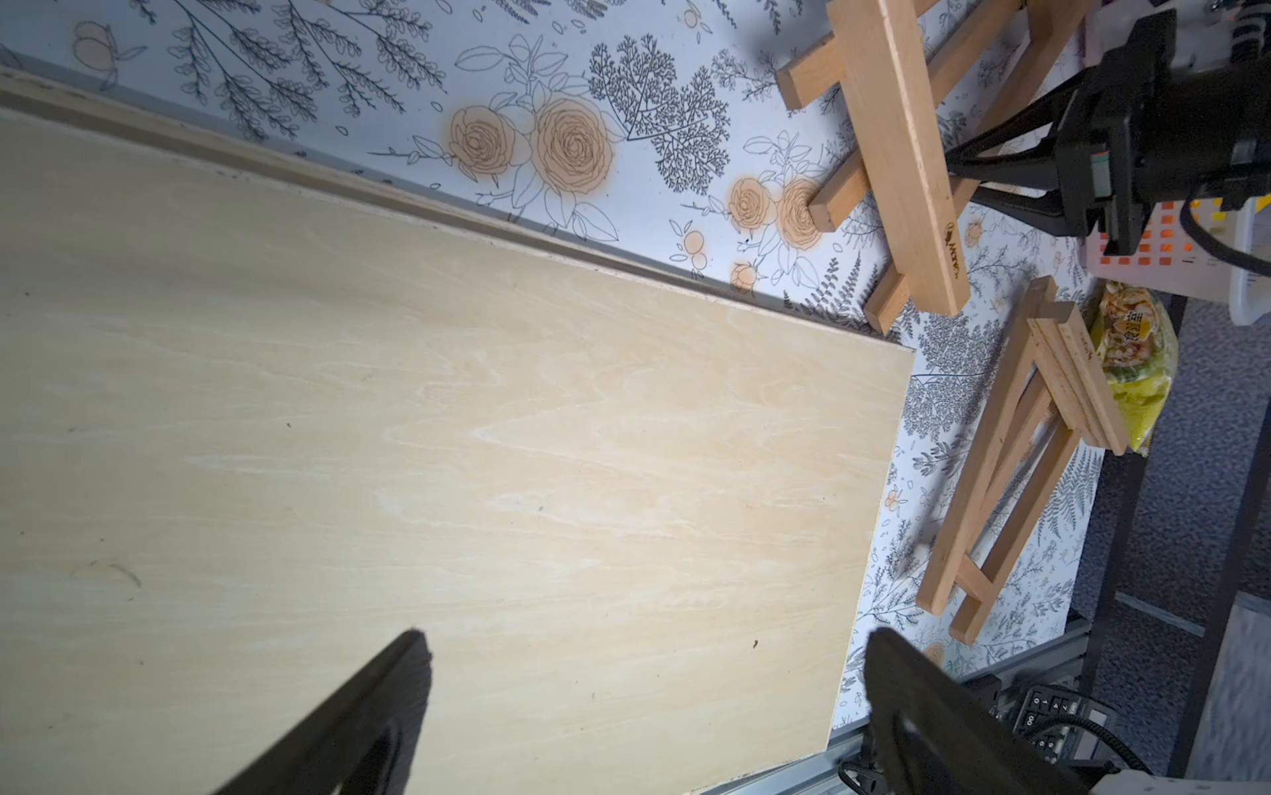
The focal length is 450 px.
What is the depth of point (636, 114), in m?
0.225
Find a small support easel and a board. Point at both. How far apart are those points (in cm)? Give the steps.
Small support easel: at (1048, 338), depth ≈ 36.1 cm
Board: at (351, 423), depth ≈ 18.0 cm
Offset in the image plane ≈ 45.0 cm
Depth offset = 36.1 − 18.0 = 18.1 cm
Straight-line distance = √(offset in the image plane² + depth offset²) = √(45.0² + 18.1²) = 48.5 cm
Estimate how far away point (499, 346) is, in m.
0.200
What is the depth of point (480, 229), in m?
0.194
